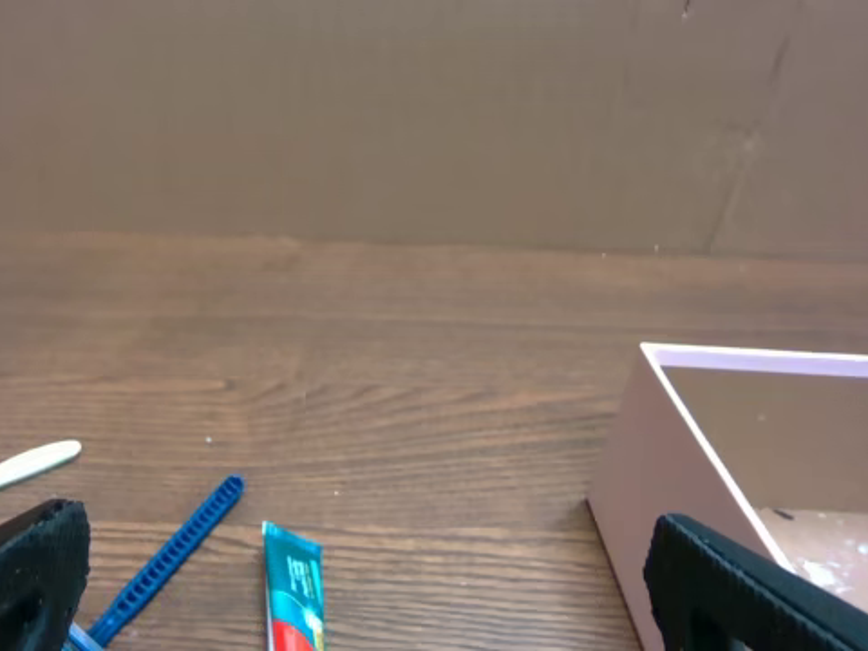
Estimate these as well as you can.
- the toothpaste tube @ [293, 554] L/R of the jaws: left
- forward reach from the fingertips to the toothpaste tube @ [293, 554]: 5 inches
